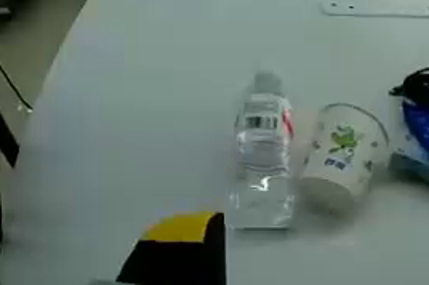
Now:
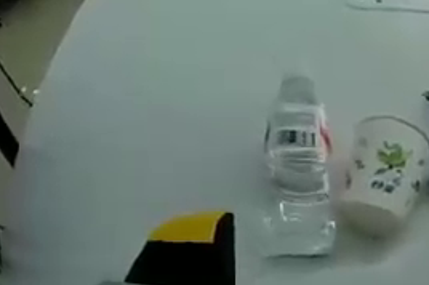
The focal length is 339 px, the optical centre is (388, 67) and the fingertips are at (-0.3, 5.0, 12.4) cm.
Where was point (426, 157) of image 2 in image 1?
[380, 140]
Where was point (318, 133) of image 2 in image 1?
[280, 119]
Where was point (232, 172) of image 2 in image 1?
[206, 157]
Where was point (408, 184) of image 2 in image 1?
[360, 163]
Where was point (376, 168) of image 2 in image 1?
[330, 148]
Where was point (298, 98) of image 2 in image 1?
[266, 91]
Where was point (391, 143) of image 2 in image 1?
[344, 126]
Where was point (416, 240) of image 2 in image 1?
[374, 218]
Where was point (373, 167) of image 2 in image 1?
[327, 147]
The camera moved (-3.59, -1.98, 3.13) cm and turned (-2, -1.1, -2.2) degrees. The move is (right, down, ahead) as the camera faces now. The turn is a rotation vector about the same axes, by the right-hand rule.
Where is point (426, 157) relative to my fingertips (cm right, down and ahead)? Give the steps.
In image 1: (380, 140)
Lens distortion: small
With the camera's turn undone = (380, 140) rotated by (2, 1.1, 2.2) degrees = (384, 127)
Disparity in x = 384 - 426 = -42 px
Pixels from centre = 384 - 388 = -4 px
Depth = (focal length × move right - pixels from centre × move ahead) / disparity = (339 × (-3.59) - (-4) × 3.13) / (-42) = (-1217.01 - (-12.52)) / (-42) = -1204.49 / (-42) = 28.7 cm
Right of the camera ≈ 3.3 cm
Down from the camera ≈ 7.9 cm
From the fingertips = (right, down, depth) - fingertips = (3.3, 7.9, 28.7) - (-0.3, 5.0, 12.4) = (3.6, 2.9, 16.3) cm
Would the fingertips close on that exact spot? no
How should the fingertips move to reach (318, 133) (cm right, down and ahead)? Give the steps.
In image 1: (280, 119)
Lens distortion: too large to triangulate
Depth ≈ 25.4 cm
Right of the camera ≈ -5.4 cm
Down from the camera ≈ 5.1 cm
From the fingertips = (right, down, depth) - fingertips = (-5.4, 5.1, 25.4) - (-0.3, 5.0, 12.4) = (-5.1, 0.1, 13.0) cm
Would the fingertips close on that exact spot? no
